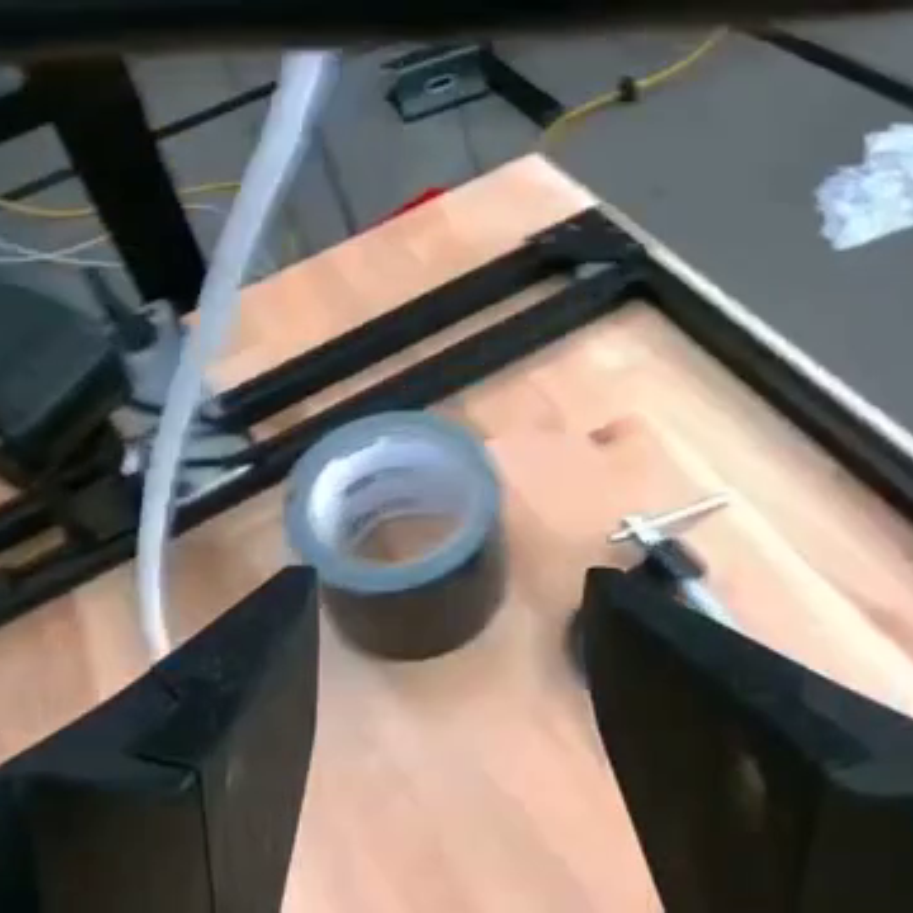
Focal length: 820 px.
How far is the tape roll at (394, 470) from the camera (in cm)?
41.3
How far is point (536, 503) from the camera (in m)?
0.460
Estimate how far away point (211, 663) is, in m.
0.074
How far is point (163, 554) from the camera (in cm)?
48.9
